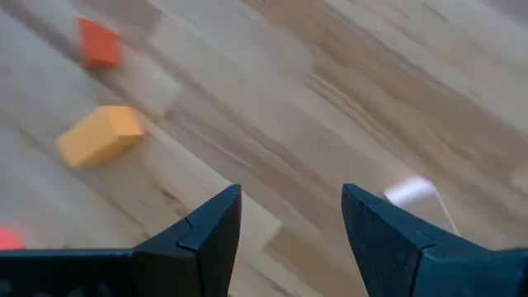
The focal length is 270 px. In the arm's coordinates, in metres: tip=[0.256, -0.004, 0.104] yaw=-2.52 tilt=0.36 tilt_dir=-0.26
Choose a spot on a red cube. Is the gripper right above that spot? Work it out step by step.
Red cube: at (99, 42)
Where the gripper would land: (314, 159)
Error right in the picture ≈ -0.186 m
Error up in the picture ≈ 0.100 m
Picture right, in the arm's axes = (cos(yaw), sin(yaw)) = (cos(-2.52), sin(-2.52)) = (-0.813, -0.582)
Picture up, in the arm's axes = (-sin(yaw), cos(yaw)) = (0.582, -0.813)
Move = error right × picture right + error up × picture up = -0.186 × (-0.813, -0.582) + 0.100 × (0.582, -0.813) = (0.209, 0.027) m
Goal = tip + move = (0.256, -0.004) + (0.209, 0.027) = (0.465, 0.023) m
Length of the move = √(0.209² + 0.027²) = 0.211 m
Lined up (within 0.02 m)? 0.211 ≥ 0.02, so no
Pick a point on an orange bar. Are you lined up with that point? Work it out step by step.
Orange bar: at (99, 135)
Where the gripper would land: (314, 159)
Error right in the picture ≈ -0.177 m
Error up in the picture ≈ 0.020 m
Picture right, in the arm's axes = (cos(yaw), sin(yaw)) = (cos(-2.52), sin(-2.52)) = (-0.813, -0.582)
Picture up, in the arm's axes = (-sin(yaw), cos(yaw)) = (0.582, -0.813)
Move = error right × picture right + error up × picture up = -0.177 × (-0.813, -0.582) + 0.020 × (0.582, -0.813) = (0.156, 0.087) m
Goal = tip + move = (0.256, -0.004) + (0.156, 0.087) = (0.412, 0.083) m
Length of the move = √(0.156² + 0.087²) = 0.179 m
Lined up (within 0.02 m)? 0.179 ≥ 0.02, so no
